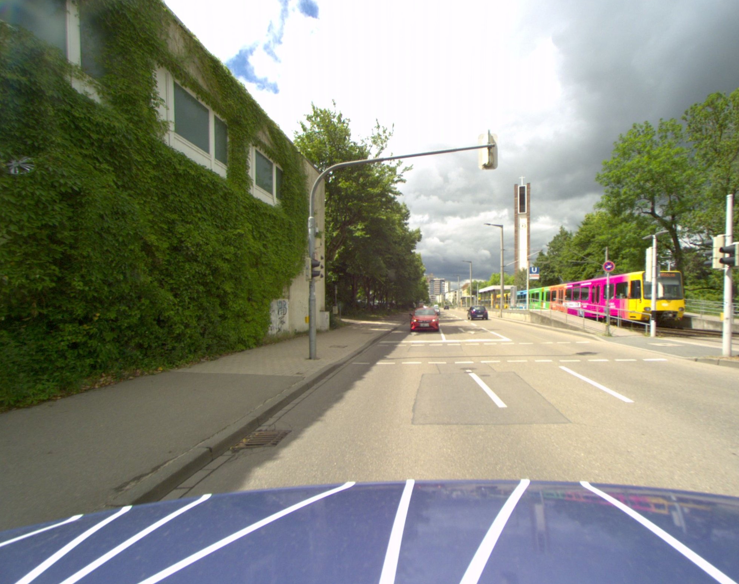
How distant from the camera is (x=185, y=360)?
864 cm

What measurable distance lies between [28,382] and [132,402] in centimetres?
134

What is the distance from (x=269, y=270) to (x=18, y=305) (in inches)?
301

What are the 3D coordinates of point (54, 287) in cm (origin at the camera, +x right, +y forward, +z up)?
(-485, 600, 4)

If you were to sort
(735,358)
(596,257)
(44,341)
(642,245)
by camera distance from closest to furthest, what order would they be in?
1. (44,341)
2. (735,358)
3. (642,245)
4. (596,257)

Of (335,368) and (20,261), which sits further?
(335,368)

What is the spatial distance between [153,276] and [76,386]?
9.87 ft

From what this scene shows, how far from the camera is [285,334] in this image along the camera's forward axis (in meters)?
14.6

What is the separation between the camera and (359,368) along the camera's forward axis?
30.2 ft

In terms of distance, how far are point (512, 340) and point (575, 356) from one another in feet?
15.7

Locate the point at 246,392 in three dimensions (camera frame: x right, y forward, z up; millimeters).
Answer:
(-2198, 6473, -1854)

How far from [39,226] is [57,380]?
7.76ft

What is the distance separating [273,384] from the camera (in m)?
7.05

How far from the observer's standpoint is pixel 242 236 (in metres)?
10.8

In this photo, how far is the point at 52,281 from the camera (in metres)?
6.19

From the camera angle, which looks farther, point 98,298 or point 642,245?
point 642,245

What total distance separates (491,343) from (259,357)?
29.0ft

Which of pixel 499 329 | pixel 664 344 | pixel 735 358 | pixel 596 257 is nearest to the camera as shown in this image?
pixel 735 358

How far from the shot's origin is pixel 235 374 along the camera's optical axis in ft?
26.6

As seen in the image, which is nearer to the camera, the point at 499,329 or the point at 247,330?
the point at 247,330

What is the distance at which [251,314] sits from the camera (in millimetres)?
11607

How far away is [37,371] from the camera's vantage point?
224 inches

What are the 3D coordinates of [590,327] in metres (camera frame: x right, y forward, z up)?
(11.18, 15.75, -1.80)
